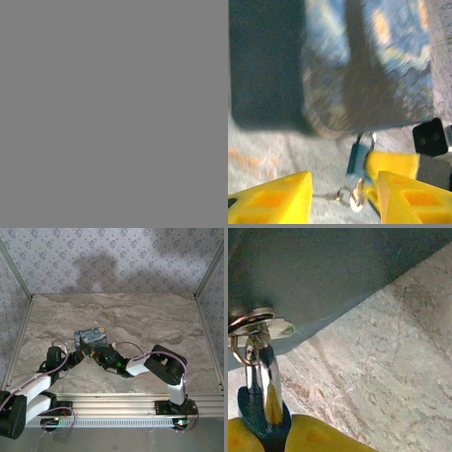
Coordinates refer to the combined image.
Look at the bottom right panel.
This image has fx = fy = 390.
- Any idea how far the point at (275, 278) is from the padlock near (255, 414)?
[1] 1.7 cm
[2] 3.1 cm
[3] 0.9 cm
- 2
- What's the camera's distance to the point at (377, 235)?
[1] 7.2 cm
[2] 3.3 cm
[3] 1.5 cm
- 1
- What is the depth value of the point at (368, 352)?
[1] 5.0 cm
[2] 8.0 cm
[3] 3.1 cm
[4] 12.8 cm
- 4
- 10 cm — is the padlock near (255, 414) closer than that to the camera?
[1] No
[2] Yes
- 2
- Which one is closer up, the point at (380, 441) or the point at (275, 278)?
[1] the point at (275, 278)
[2] the point at (380, 441)
- 1
- How far away does the point at (298, 232) sit from the point where this was shot?
[1] 8.8 cm
[2] 5.9 cm
[3] 3.9 cm
[4] 2.6 cm
- 2
